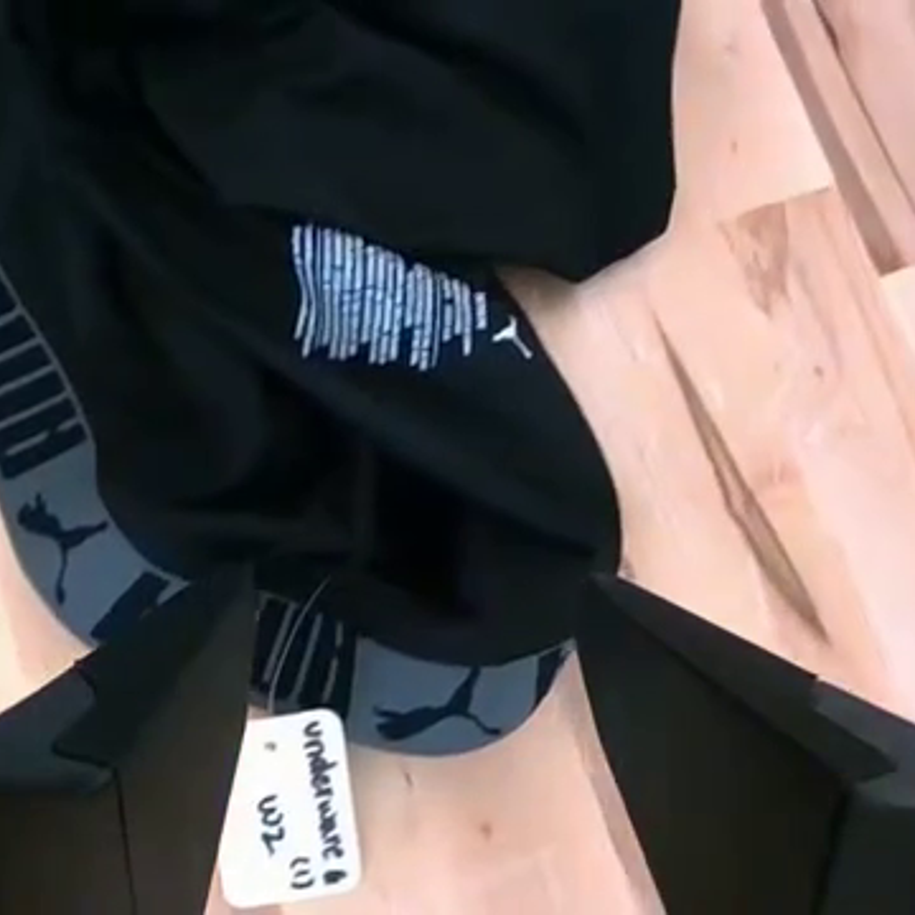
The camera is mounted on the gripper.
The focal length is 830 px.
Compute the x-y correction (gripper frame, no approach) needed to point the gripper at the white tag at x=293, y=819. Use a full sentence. The sideways and vertical offset from the gripper's axis to the white tag at x=293, y=819 is 2.3 cm to the left and 10.4 cm down.
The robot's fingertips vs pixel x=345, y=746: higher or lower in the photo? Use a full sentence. The robot's fingertips are higher in the photo.
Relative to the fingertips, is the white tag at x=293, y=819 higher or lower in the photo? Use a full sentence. The white tag at x=293, y=819 is lower in the photo.
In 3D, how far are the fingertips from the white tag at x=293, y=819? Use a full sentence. The straight-line distance between the gripper tips and the white tag at x=293, y=819 is 12.8 cm.
